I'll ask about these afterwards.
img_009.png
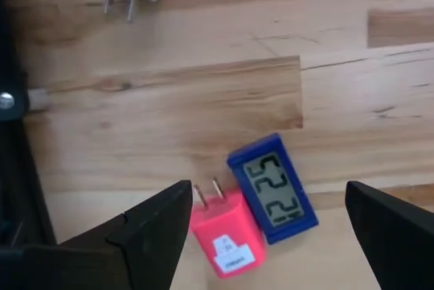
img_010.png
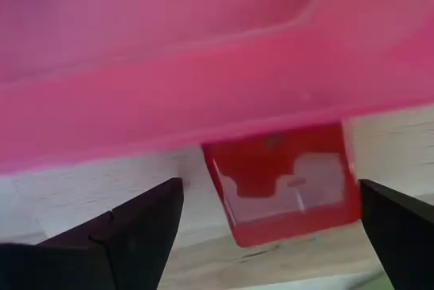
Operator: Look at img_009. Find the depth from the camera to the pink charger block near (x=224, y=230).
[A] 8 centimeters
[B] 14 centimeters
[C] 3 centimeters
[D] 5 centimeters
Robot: [B] 14 centimeters
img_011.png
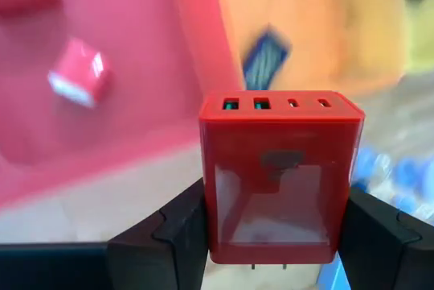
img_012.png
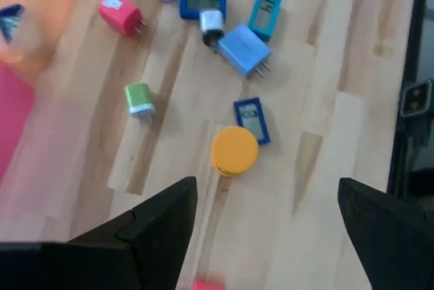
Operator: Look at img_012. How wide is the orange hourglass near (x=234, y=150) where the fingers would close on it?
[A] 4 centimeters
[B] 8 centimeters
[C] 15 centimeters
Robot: [A] 4 centimeters
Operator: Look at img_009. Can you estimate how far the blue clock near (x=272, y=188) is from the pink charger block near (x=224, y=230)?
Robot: 4 centimeters
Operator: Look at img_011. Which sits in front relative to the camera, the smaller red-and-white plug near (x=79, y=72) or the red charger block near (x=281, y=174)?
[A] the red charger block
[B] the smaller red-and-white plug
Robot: [A] the red charger block
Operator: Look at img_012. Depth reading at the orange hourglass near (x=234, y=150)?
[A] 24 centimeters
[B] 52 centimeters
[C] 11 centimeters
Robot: [A] 24 centimeters
